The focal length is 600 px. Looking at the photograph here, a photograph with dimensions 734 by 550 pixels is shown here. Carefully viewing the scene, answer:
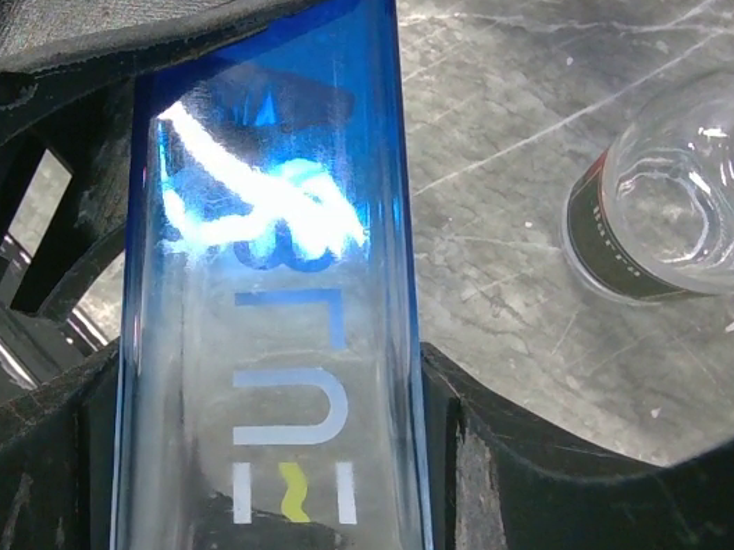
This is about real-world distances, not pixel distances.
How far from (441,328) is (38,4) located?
0.313 meters

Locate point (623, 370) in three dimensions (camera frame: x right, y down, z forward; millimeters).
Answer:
(153, 57, 378)

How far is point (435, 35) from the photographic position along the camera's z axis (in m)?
0.410

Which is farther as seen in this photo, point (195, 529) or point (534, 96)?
point (534, 96)

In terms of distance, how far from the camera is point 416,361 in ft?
0.393

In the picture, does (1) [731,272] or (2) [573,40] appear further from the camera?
(2) [573,40]

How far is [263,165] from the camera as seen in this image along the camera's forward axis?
0.131 metres

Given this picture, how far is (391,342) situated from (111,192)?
0.099m

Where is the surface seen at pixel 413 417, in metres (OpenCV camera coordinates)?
(0.008, 0.027, 0.114)

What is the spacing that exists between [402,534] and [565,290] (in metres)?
0.304

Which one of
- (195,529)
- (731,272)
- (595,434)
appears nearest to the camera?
(195,529)

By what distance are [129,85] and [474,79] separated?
29.2 centimetres

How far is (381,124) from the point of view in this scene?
139 mm

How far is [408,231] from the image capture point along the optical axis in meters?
0.131

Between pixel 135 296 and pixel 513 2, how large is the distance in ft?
1.211

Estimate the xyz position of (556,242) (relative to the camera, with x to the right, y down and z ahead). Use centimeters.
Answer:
(11.7, -2.0, 38.9)

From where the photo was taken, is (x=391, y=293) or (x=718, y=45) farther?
(x=718, y=45)

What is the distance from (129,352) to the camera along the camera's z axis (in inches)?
4.52

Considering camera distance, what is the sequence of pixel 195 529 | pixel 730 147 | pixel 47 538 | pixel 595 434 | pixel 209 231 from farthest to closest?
pixel 595 434 > pixel 730 147 > pixel 209 231 > pixel 195 529 > pixel 47 538

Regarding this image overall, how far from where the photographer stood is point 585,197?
31.0 cm

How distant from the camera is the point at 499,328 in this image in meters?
0.389

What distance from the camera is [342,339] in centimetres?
11.7

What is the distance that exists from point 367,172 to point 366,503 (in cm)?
6.8
